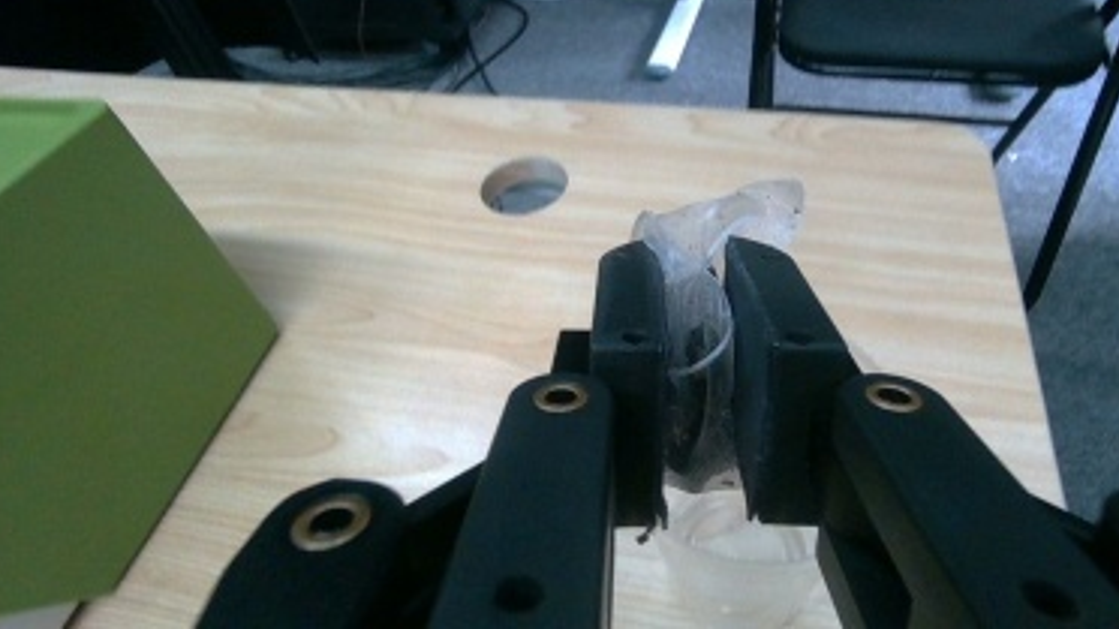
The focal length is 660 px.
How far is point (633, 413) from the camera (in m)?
0.078
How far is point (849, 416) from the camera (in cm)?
6.9
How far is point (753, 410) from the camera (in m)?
0.082
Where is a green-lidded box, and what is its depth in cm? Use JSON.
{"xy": [130, 329], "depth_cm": 23.3}
